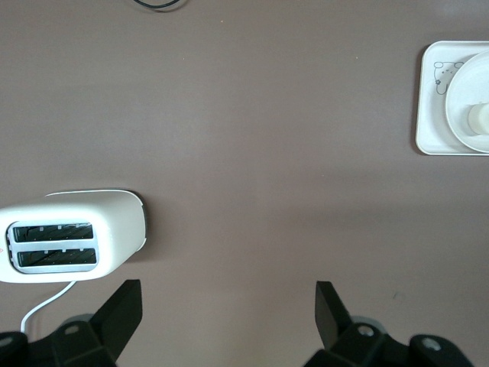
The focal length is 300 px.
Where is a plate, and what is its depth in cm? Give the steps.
Location: (467, 91)
Edge pixels: (467, 61), (467, 146)
Span in pixels = 146 - 61 = 85 px
Real span ≈ 16.4 cm
Distance from the camera = focal length × real span / span in pixels = 300 × 16.4 / 85 = 57.9 cm
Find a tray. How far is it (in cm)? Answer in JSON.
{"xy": [444, 57], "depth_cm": 57.8}
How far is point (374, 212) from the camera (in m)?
0.622
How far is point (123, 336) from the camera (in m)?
0.128
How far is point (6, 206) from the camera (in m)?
0.617
